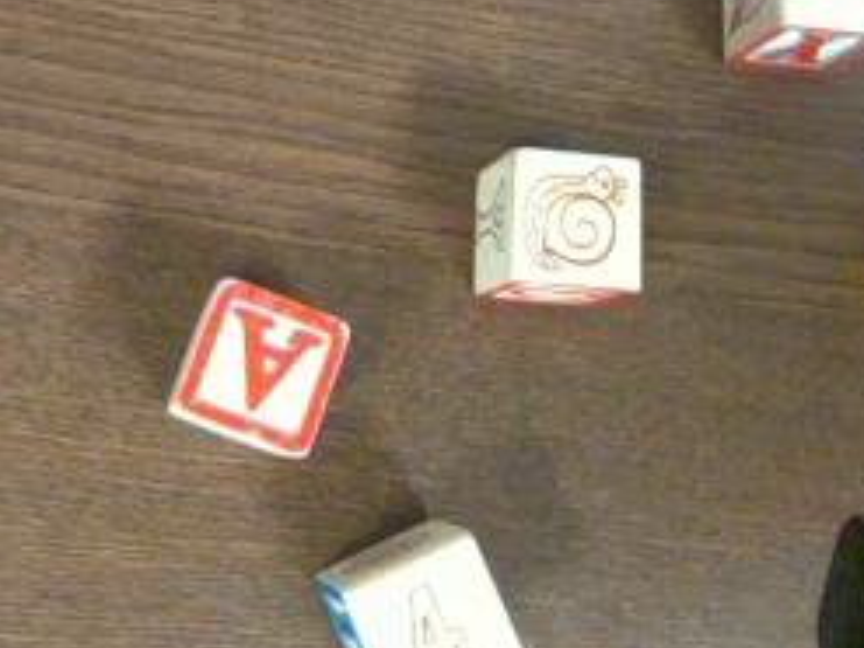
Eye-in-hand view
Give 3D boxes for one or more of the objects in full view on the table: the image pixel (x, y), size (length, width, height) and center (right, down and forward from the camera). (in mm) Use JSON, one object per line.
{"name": "wooden letter block", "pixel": [550, 225], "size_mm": [34, 32, 32], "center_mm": [26, -21, 278]}

